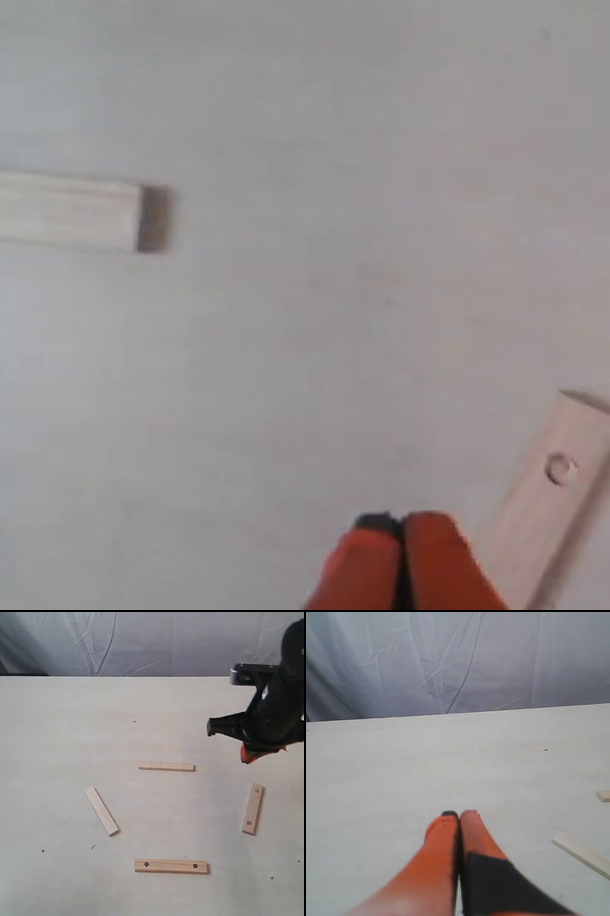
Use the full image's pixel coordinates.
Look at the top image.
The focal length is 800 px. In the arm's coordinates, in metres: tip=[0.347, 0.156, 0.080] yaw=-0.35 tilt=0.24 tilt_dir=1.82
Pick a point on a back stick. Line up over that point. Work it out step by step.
Back stick: at (17, 203)
Going straight down, the gripper lands at: (449, 427)
Offset right in the picture: about -0.115 m
Offset up in the picture: about 0.055 m
Picture right, in the arm's axes = (cos(yaw), sin(yaw)) = (cos(-0.35), sin(-0.35)) = (0.939, -0.343)
Picture up, in the arm's axes = (-sin(yaw), cos(yaw)) = (0.343, 0.939)
Move = offset right * picture right + offset up * picture up = -0.115 * (0.939, -0.343) + 0.055 * (0.343, 0.939) = (-0.089, 0.091) m
Goal = tip + move = (0.347, 0.156) + (-0.089, 0.091) = (0.258, 0.247) m
Length of the move = sqrt((-0.089)^2 + 0.091^2) = 0.127 m
Lined up before the move (within 0.02 m)? 0.127 >= 0.02, so no
